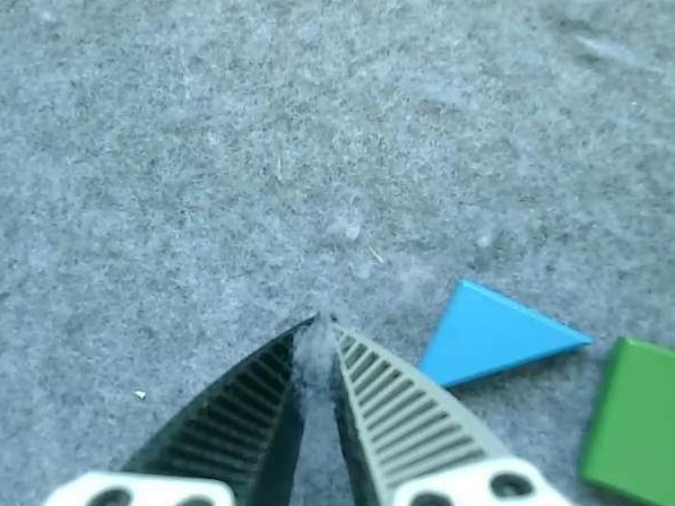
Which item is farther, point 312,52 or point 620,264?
point 312,52

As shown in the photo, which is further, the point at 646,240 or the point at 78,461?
the point at 78,461

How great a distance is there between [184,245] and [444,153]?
83mm

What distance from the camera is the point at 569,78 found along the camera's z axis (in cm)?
14.1

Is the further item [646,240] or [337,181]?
[337,181]

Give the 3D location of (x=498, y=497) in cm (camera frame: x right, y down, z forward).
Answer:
(2.3, 3.5, 7.3)

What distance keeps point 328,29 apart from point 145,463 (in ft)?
0.432

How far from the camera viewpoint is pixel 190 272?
15.6 centimetres

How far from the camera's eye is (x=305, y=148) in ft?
0.507

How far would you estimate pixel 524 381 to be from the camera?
130 millimetres

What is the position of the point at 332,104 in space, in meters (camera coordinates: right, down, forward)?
(-0.001, -0.045, 0.155)

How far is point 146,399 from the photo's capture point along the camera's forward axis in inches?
5.97

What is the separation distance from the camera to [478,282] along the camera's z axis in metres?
0.137

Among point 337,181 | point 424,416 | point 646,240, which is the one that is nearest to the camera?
point 424,416

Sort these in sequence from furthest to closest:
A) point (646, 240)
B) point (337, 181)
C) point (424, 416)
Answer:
point (337, 181) → point (646, 240) → point (424, 416)

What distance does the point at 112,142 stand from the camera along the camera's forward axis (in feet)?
0.558

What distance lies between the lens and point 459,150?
144 millimetres

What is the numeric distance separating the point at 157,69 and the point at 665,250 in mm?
160

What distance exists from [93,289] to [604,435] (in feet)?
0.487

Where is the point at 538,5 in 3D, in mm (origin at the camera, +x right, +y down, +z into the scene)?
(58, -71, 146)

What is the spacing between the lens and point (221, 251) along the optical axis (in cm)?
15.5

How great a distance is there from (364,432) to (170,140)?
11.6 cm

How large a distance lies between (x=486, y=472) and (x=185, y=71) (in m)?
0.149
